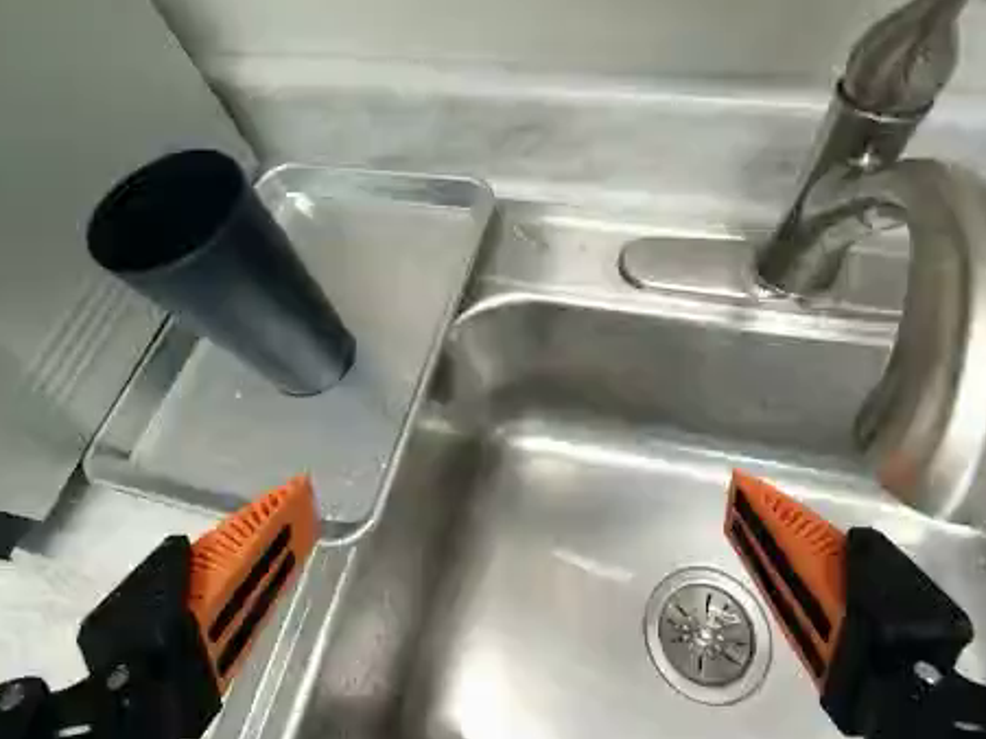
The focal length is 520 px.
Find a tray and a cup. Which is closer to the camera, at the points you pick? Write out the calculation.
Tray: pixel (388, 259), depth ≈ 46.3 cm
Cup: pixel (261, 305), depth ≈ 30.7 cm
Comparison: 30.7 < 46.3
Answer: cup
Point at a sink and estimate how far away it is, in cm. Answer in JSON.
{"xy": [519, 628], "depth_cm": 50.5}
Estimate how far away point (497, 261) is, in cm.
45.1
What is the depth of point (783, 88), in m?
0.378
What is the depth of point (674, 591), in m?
0.512
